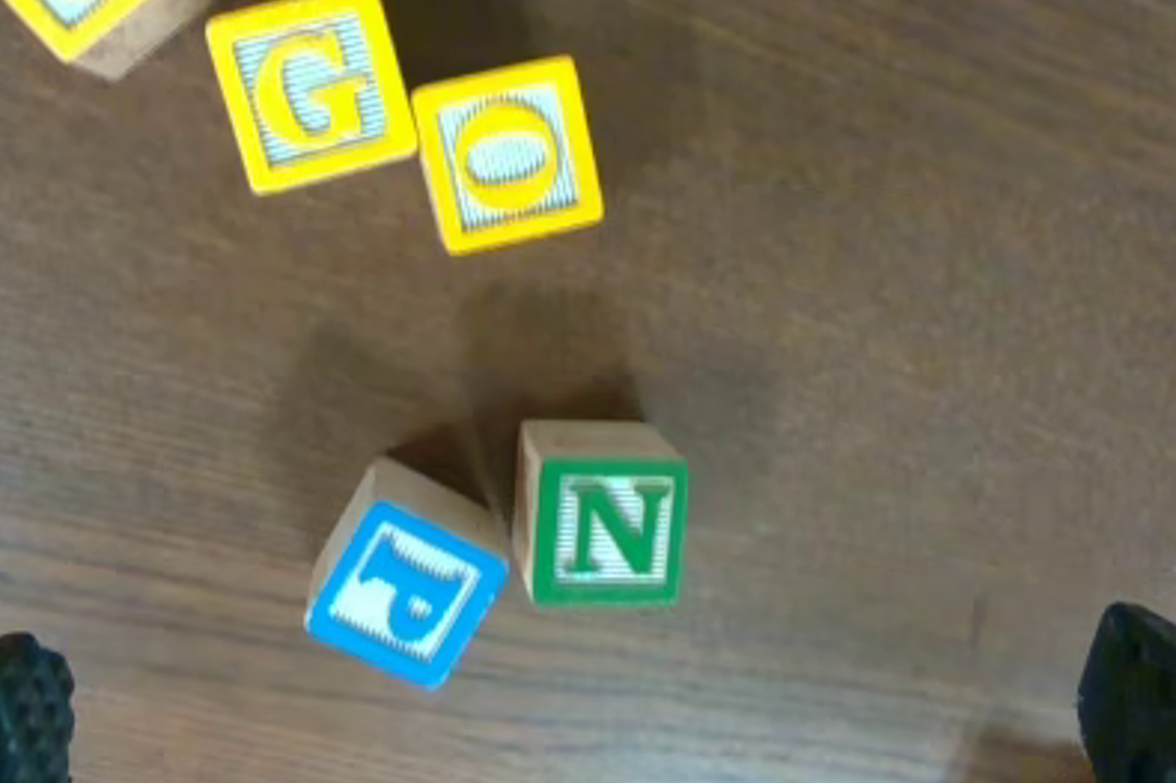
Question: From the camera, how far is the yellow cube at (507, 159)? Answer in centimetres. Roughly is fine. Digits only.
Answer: 18

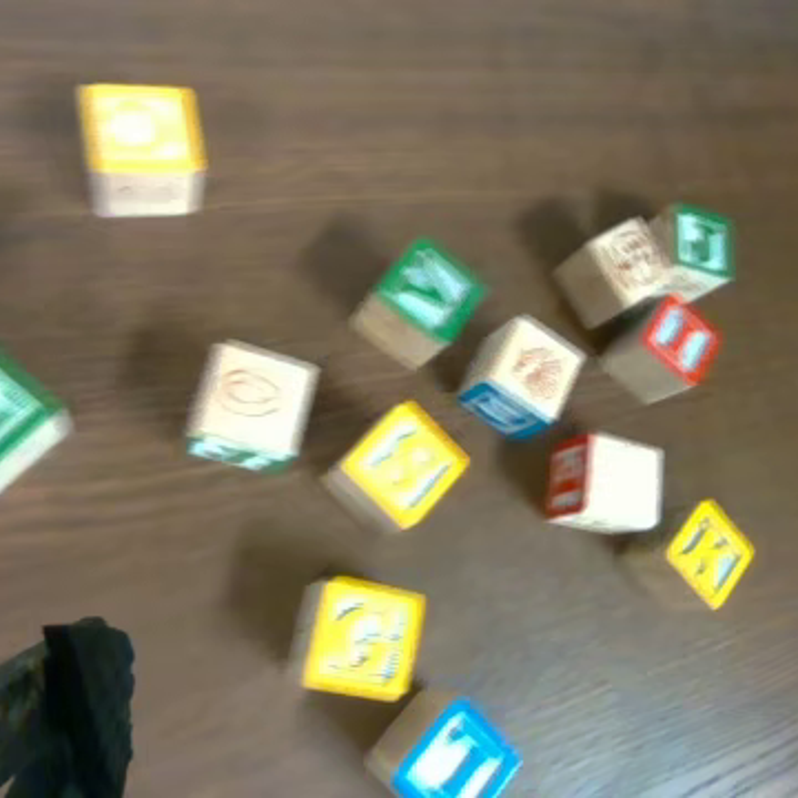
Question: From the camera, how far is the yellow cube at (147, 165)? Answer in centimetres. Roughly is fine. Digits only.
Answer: 22

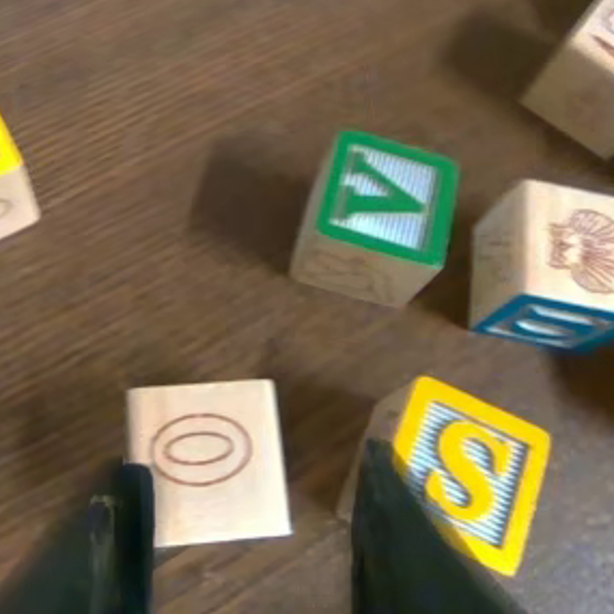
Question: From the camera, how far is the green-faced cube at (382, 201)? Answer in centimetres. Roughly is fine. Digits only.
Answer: 16

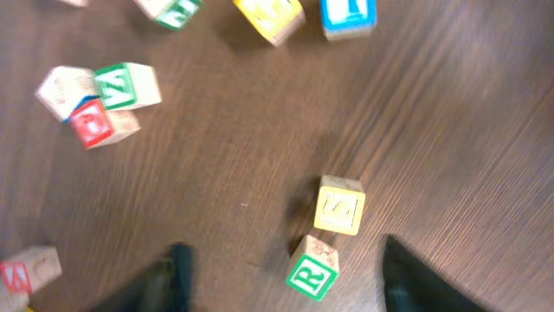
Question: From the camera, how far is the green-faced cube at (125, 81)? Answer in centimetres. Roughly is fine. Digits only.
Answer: 20

